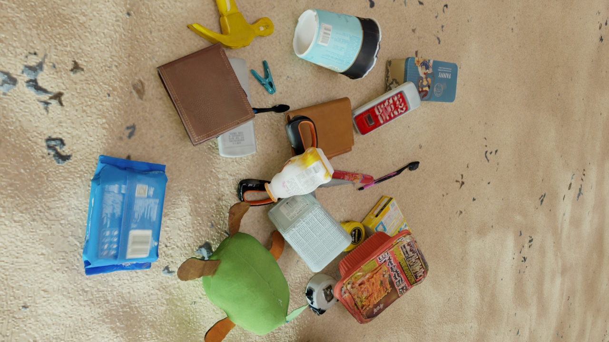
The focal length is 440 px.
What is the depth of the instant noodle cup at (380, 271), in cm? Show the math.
Edges: (338, 300), (416, 240)
Actual size ≈ 19.3 cm
Apparent size = √((416 − 338)² + (300 − 240)²) = 98 px
Distance from the camera = focal length × actual size ÷ apparent size = 440 × 19.3 ÷ 98 = 86.7 cm
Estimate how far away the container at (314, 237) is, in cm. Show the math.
Edges: (282, 199), (334, 258)
Actual size ≈ 13.4 cm
Apparent size = √((334 − 282)² + (258 − 199)²) = 79 px
Distance from the camera = focal length × actual size ÷ apparent size = 440 × 13.4 ÷ 79 = 74.6 cm
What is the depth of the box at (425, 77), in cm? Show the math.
Edges: (385, 74), (457, 83)
Actual size ≈ 15.2 cm
Apparent size = √((457 − 385)² + (83 − 74)²) = 73 px
Distance from the camera = focal length × actual size ÷ apparent size = 440 × 15.2 ÷ 73 = 91.6 cm
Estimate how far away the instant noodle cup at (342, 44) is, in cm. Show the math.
Edges: (293, 34), (379, 49)
Actual size ≈ 14.7 cm
Apparent size = √((379 − 293)² + (49 − 34)²) = 87 px
Distance from the camera = focal length × actual size ÷ apparent size = 440 × 14.7 ÷ 87 = 74.3 cm
